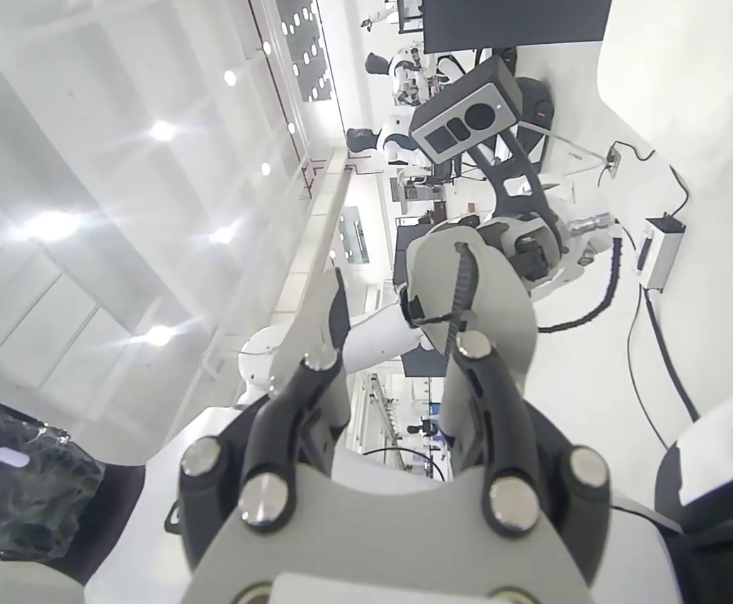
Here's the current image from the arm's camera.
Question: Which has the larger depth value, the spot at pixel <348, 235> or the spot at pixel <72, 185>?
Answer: The spot at pixel <348, 235>

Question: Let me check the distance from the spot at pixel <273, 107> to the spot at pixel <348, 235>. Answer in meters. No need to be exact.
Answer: Approximately 2.6 m

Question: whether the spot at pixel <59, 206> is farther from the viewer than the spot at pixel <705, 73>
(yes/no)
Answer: Yes

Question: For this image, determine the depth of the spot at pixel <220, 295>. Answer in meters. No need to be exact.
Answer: Approximately 5.0 m

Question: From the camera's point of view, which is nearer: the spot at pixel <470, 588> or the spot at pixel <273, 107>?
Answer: The spot at pixel <470, 588>

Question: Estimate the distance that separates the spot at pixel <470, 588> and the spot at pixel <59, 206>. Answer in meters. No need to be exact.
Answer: Approximately 4.4 m

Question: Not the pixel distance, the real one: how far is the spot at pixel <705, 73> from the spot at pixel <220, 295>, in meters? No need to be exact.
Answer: Approximately 5.3 m

